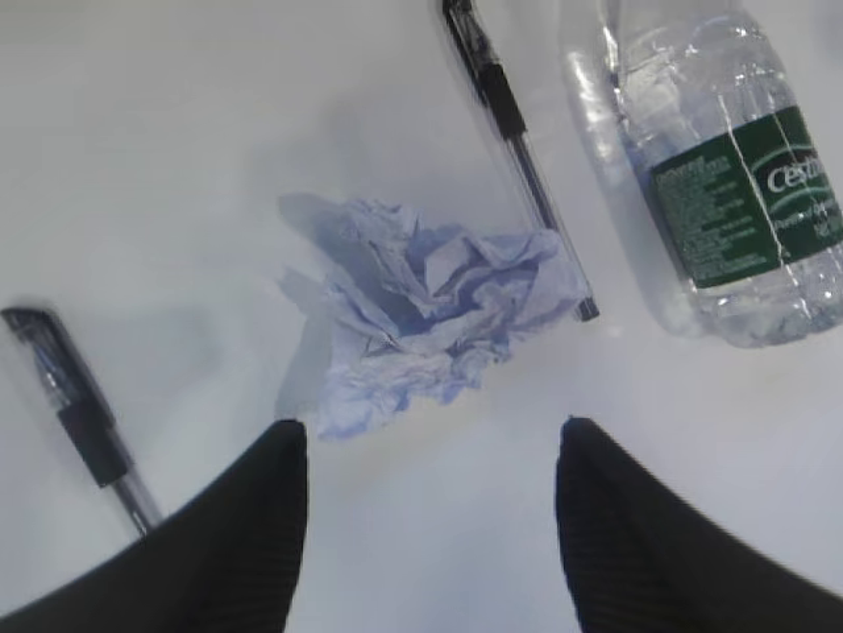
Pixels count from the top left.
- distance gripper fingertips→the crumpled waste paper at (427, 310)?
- Looks like 12 centimeters.
